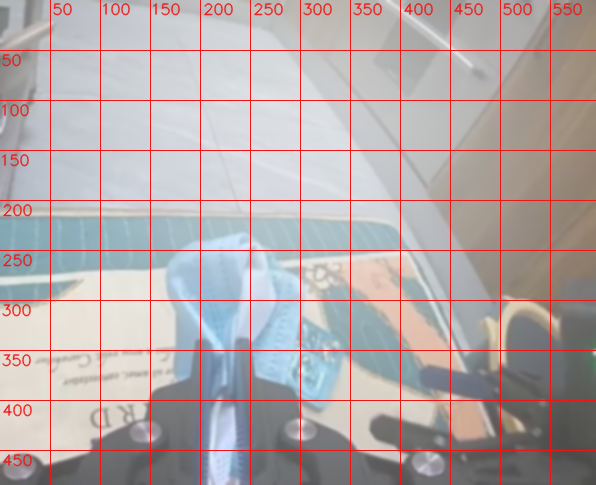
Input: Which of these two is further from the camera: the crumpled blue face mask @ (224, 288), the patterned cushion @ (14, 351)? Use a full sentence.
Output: In this photo, of the crumpled blue face mask @ (224, 288) and the patterned cushion @ (14, 351), the more distant one is the patterned cushion.
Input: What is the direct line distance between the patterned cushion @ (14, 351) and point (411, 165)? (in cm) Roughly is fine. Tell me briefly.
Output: From the patterned cushion @ (14, 351) to point (411, 165) it is 91 cm.
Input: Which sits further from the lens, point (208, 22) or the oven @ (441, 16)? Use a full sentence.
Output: Between point (208, 22) and the oven @ (441, 16), the one that lies farther from the camera is point (208, 22).
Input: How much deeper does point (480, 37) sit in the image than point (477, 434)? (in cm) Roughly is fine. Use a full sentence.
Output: Seen from the camera, point (480, 37) lies further off than point (477, 434) by about 41 cm.
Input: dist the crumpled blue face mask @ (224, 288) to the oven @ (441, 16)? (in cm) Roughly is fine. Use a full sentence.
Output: The straight-line distance between the crumpled blue face mask @ (224, 288) and the oven @ (441, 16) is 97 cm.
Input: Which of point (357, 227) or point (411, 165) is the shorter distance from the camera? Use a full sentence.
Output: Comparing how far point (357, 227) and point (411, 165) are from the camera, the nearer is point (357, 227).
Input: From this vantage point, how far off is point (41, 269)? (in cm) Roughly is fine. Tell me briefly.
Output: The image puts point (41, 269) at a depth of 25 cm.
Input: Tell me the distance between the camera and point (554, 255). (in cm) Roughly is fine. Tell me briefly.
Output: The camera is separated from point (554, 255) by 63 cm.
